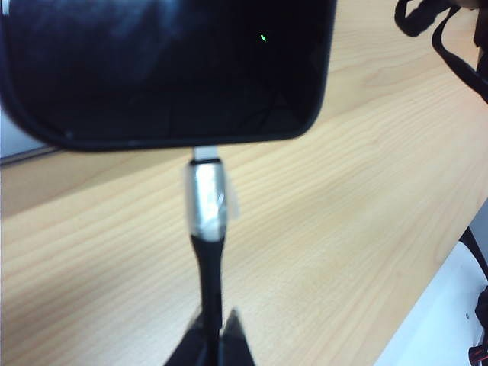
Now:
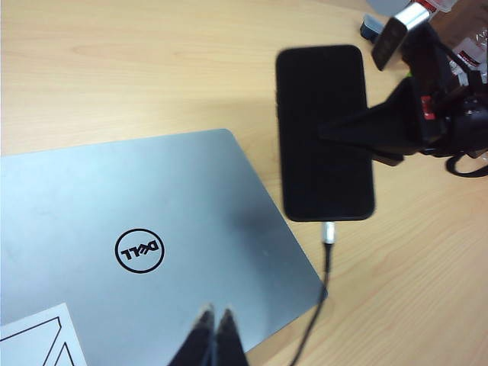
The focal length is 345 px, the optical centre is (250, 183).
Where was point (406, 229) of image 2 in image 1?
[401, 50]
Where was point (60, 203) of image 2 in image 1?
out of view
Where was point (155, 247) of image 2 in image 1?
out of view
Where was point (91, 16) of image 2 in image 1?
out of view
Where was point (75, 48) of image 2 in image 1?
out of view
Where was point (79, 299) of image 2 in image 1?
out of view
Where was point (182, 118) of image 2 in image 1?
out of view
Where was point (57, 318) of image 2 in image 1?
out of view
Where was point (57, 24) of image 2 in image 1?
out of view
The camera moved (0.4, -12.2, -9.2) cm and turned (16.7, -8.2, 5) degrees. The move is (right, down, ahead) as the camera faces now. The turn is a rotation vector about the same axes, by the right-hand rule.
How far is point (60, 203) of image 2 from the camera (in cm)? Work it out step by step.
Same point in image 1: out of view, so can't triangulate
Estimated depth ≈ 28.2 cm
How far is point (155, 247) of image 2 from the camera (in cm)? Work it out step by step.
Same point in image 1: out of view, so can't triangulate
Estimated depth ≈ 29.9 cm
